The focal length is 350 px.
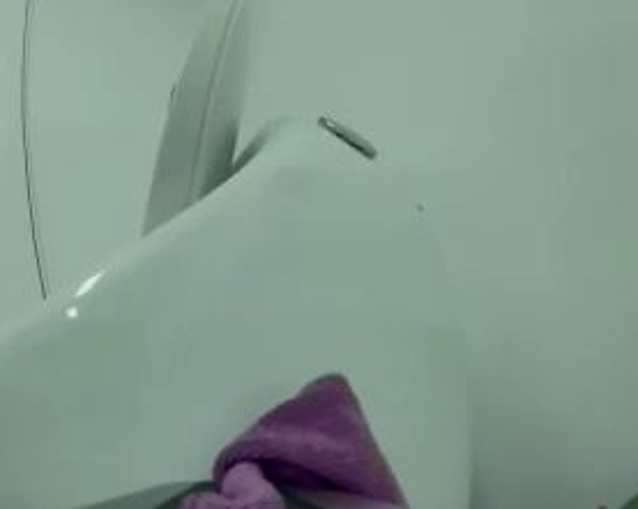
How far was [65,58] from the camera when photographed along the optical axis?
936 mm

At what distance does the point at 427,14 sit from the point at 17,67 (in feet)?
3.99

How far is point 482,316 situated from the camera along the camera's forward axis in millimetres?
441

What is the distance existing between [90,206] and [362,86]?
768 mm

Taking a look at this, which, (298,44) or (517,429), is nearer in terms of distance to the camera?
(517,429)

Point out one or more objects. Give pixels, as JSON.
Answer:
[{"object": "toilet wall", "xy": [178, 394]}]

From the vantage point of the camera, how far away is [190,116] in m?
0.16

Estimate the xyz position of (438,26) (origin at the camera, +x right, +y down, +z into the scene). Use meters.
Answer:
(0.196, -0.353, 0.510)

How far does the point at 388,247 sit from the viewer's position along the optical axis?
0.22m

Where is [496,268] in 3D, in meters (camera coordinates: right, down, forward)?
(0.222, 0.013, 0.432)

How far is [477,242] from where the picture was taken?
0.46 metres

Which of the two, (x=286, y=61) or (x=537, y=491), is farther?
(x=286, y=61)

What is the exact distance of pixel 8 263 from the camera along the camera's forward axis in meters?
0.69

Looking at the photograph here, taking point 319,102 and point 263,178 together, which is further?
point 319,102

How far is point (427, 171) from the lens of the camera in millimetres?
539

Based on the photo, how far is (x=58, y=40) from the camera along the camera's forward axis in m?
0.94

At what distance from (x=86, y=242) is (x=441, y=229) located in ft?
2.83

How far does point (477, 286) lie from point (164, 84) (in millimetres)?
1159
